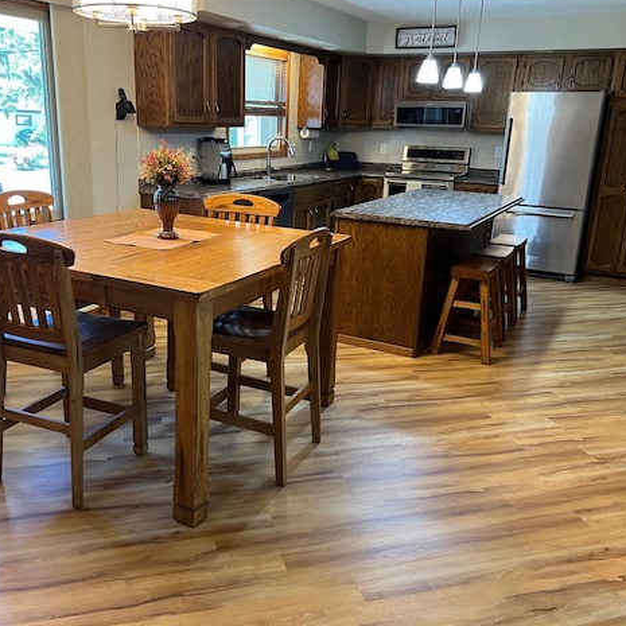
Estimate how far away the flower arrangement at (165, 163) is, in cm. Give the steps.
Endpoints: (139, 168), (192, 168)
Real span ~ 21.8 cm
Span in pixels = 192 - 139 = 53 px
Focal length ~ 610 px
Distance = focal length * real span / span in pixels = 610 * 21.8 / 53 = 250.9 cm
